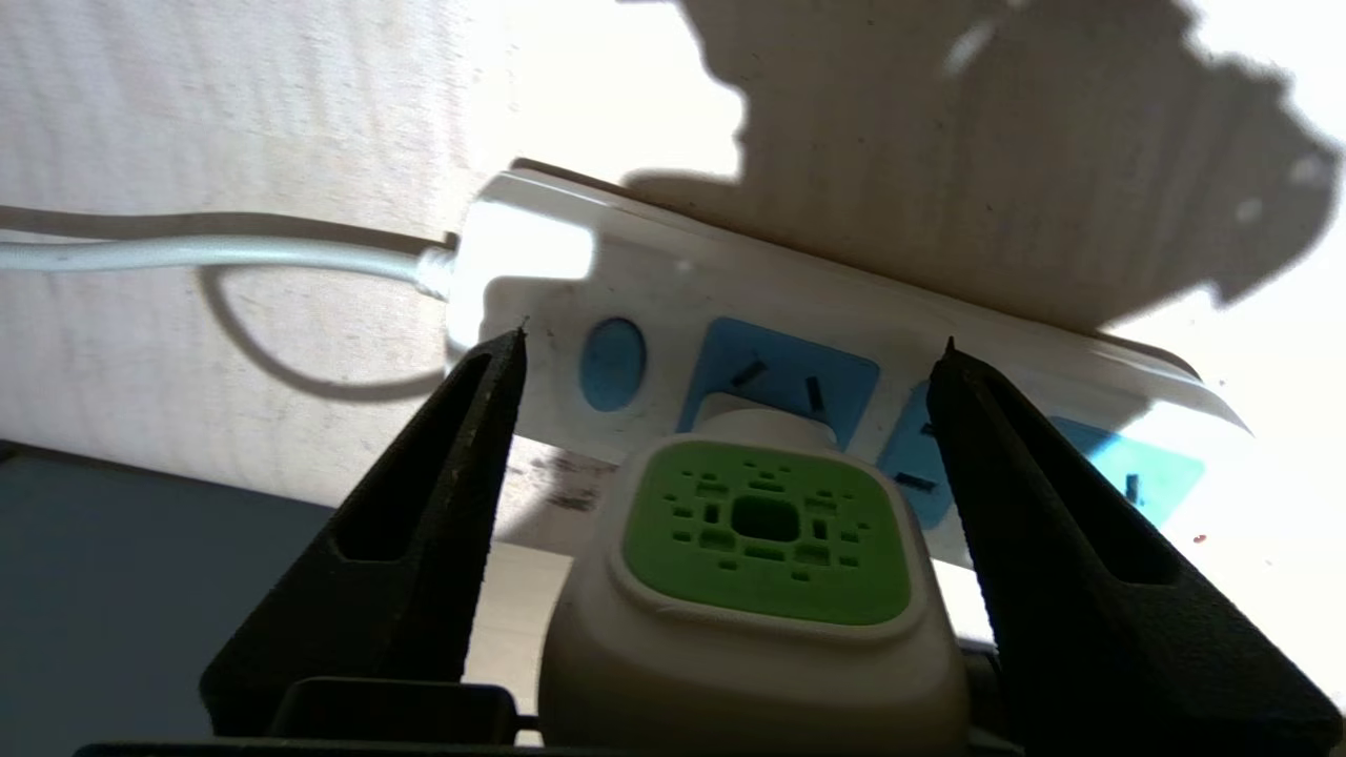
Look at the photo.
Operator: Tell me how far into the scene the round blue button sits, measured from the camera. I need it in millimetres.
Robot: 147
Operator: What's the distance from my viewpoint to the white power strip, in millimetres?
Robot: 141
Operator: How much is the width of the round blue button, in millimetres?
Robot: 14
